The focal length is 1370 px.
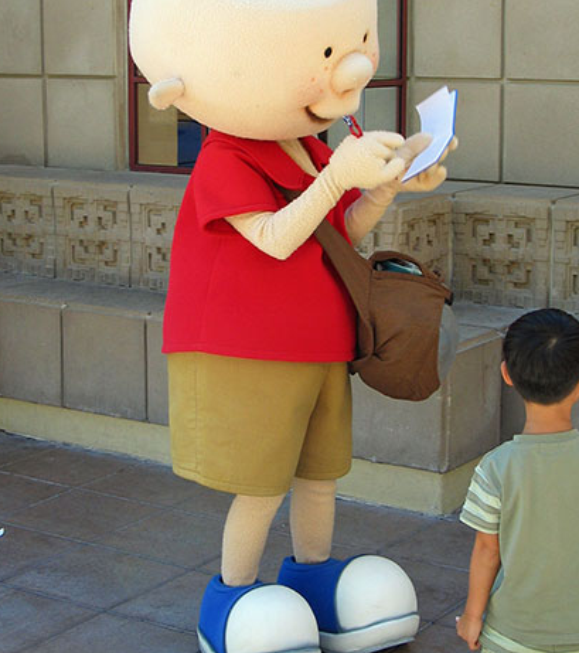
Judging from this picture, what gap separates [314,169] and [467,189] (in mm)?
2042

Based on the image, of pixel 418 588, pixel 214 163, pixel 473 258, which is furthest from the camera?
pixel 473 258

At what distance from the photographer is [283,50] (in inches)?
127

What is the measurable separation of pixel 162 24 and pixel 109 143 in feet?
10.1

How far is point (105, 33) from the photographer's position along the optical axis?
6.24m

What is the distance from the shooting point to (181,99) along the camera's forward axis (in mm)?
3392

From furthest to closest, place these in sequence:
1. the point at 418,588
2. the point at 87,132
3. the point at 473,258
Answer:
the point at 87,132, the point at 473,258, the point at 418,588

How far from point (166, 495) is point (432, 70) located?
2134 mm

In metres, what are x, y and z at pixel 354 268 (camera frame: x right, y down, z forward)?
(0.17, -0.15, 3.47)

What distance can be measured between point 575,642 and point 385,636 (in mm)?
1067

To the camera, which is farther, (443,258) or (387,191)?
(443,258)

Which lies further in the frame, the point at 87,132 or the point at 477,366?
the point at 87,132

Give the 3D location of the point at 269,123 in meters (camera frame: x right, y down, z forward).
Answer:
(-0.05, -0.50, 3.35)

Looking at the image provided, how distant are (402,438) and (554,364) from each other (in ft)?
7.09

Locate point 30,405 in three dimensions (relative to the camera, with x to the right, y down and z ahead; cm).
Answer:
(-109, 33, 575)

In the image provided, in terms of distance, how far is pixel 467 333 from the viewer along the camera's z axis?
4898 mm

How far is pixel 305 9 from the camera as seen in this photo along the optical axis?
322cm

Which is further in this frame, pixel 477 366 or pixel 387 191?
pixel 477 366

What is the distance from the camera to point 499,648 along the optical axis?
276 cm

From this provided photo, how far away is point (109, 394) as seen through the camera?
5.48 metres

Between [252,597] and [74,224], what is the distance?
2775 mm

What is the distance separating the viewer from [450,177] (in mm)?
5796

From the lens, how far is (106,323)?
5.45 m
